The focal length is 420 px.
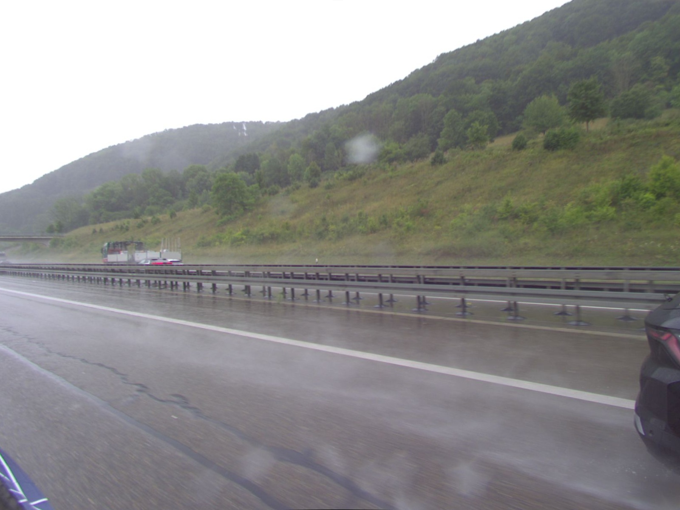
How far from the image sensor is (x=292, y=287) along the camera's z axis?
48.4 feet

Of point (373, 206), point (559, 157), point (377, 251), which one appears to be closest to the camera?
point (377, 251)

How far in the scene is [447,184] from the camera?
5499 centimetres

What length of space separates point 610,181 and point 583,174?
356cm

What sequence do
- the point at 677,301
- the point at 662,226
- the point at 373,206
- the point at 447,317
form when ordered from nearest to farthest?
1. the point at 677,301
2. the point at 447,317
3. the point at 662,226
4. the point at 373,206

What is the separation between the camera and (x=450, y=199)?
161 ft

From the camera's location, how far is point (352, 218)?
52654mm

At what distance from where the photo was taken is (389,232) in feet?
151

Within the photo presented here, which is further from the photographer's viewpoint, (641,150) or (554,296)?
(641,150)

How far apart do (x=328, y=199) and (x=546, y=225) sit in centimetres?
4059

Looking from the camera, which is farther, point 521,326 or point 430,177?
point 430,177

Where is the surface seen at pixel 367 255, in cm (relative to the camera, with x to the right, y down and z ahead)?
(268, 5, 4179)

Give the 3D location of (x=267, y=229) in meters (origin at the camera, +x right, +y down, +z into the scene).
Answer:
(-10.18, -3.53, 59.99)

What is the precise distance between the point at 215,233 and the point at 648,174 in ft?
207

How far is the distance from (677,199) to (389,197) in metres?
33.4

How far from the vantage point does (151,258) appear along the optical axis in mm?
48790

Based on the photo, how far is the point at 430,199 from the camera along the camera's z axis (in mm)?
52439

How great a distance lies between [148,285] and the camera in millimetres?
23515

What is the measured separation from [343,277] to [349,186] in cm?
5866

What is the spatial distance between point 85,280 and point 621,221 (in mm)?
39772

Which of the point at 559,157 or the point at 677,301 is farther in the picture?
the point at 559,157

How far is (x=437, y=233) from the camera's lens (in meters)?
40.6

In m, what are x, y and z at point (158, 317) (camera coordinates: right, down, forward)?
(-4.78, 1.61, 11.18)
